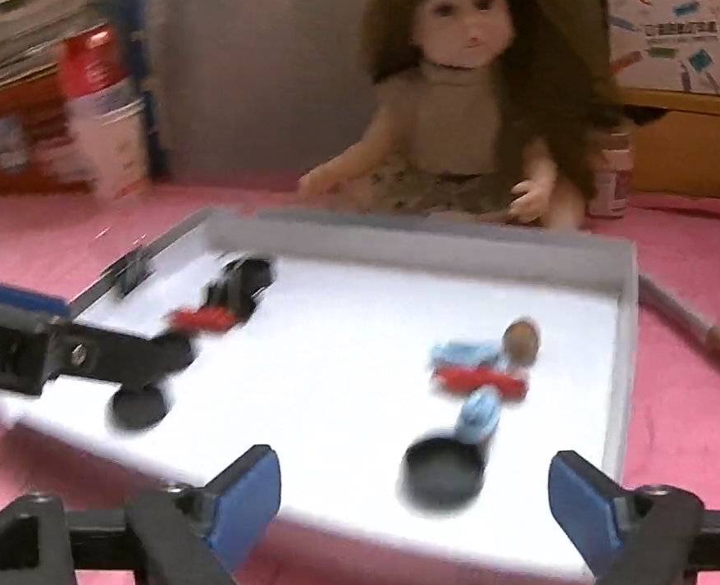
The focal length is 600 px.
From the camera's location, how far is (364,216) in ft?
1.321

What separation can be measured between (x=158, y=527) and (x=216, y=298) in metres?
0.293

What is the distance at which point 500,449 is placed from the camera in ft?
0.829

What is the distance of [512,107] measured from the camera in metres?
0.401

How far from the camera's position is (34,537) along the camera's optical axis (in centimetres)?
7.8

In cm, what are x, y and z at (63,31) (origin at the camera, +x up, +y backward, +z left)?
(27.1, -54.6, 31.5)

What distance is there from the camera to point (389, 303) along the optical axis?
0.361 metres

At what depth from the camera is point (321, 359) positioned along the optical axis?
0.322 m

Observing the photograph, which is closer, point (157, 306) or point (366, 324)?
point (366, 324)

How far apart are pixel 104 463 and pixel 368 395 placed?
0.439 ft

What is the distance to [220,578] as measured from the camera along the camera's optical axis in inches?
2.67

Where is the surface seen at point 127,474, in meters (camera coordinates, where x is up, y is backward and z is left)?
(-0.080, -0.253, 0.106)

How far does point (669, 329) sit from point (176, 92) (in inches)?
19.64

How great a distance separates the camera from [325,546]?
0.196 metres

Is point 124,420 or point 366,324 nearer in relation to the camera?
point 124,420

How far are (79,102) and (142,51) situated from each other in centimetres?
8.9

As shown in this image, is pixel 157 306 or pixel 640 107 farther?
pixel 640 107
